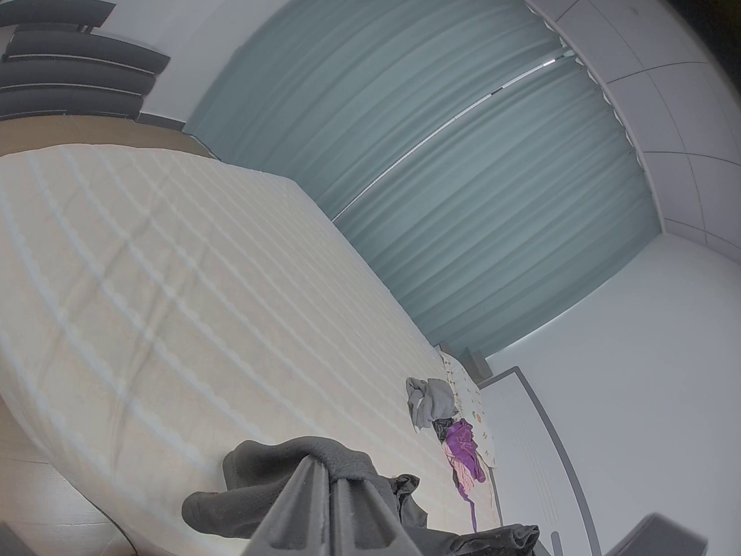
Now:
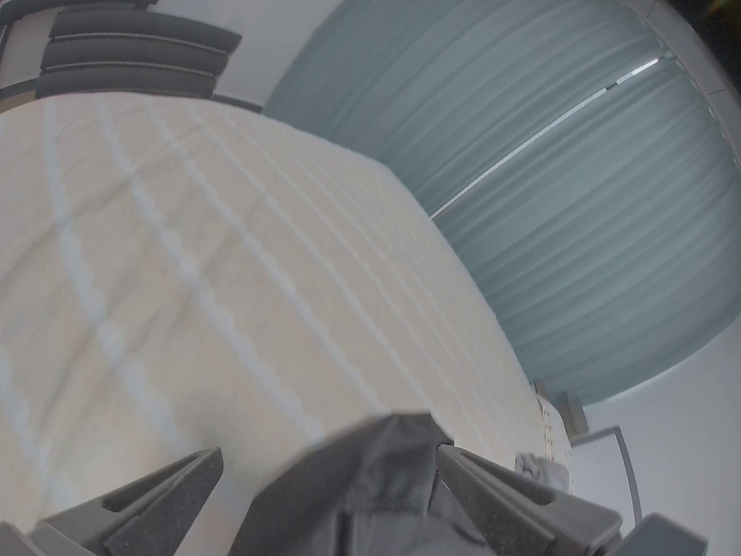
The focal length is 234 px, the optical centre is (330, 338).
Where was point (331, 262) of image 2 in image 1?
[256, 258]
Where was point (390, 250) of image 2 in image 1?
[293, 249]
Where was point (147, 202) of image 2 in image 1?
[163, 231]
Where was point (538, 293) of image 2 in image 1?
[429, 270]
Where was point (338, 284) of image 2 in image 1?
[260, 269]
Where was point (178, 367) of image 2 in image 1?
[199, 301]
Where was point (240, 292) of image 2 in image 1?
[216, 273]
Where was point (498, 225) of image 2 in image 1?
[390, 219]
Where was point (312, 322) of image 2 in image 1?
[249, 286]
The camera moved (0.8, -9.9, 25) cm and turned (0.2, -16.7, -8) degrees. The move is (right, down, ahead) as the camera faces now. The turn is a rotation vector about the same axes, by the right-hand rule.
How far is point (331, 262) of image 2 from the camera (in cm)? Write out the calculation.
Same point in image 1: (256, 258)
Lens distortion: small
Corrected for the turn = (256, 258) rotated by (-0.2, 16.7, 8) degrees = (337, 258)
Parallax in x = 337 − 331 = 6 px, too small to triangulate
Estimated depth ≈ 28.9 cm
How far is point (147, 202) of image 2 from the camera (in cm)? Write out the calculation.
Same point in image 1: (163, 231)
Lens distortion: too large to triangulate
Estimated depth ≈ 16.0 cm
